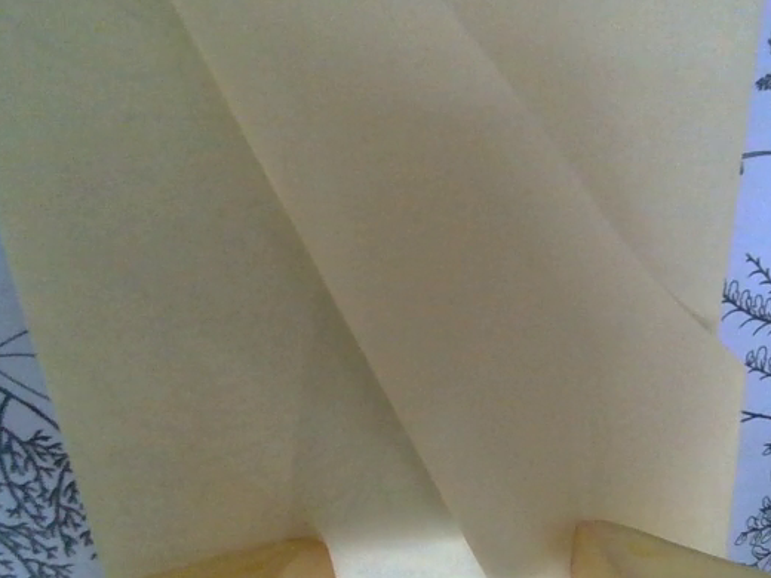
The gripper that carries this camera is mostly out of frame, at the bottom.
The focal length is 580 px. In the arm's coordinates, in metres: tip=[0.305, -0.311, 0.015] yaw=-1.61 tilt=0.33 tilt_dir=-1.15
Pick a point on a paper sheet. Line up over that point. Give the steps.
Paper sheet: at (559, 393)
Spot straight below the gripper: (438, 546)
Offset right in the image ≈ 0.021 m
Offset up in the image ≈ 0.025 m
Image right, in the arm's axes = (cos(yaw), sin(yaw)) = (cos(-1.61), sin(-1.61)) = (-0.039, -0.999)
Image up, in the arm's axes = (-sin(yaw), cos(yaw)) = (0.999, -0.039)
Move = offset right × image right + offset up × image up = 0.021 × (-0.039, -0.999) + 0.025 × (0.999, -0.039) = (0.024, -0.022) m
New position = tip + move = (0.305, -0.311) + (0.024, -0.022) = (0.329, -0.333) m
Distance to move = √(0.024² + (-0.022)²) = 0.033 m
Already lined up (within 0.02 m)? 0.033 ≥ 0.02, so no
